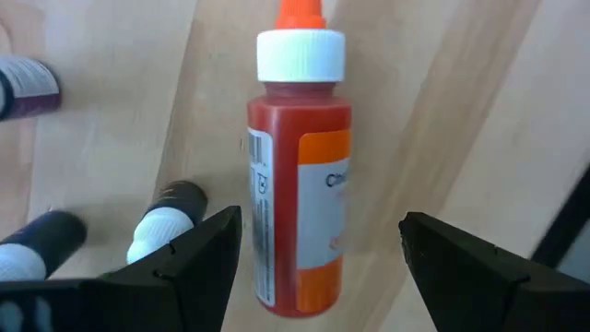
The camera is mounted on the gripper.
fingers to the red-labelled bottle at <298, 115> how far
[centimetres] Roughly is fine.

Roughly 4 centimetres

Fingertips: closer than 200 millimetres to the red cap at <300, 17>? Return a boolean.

True

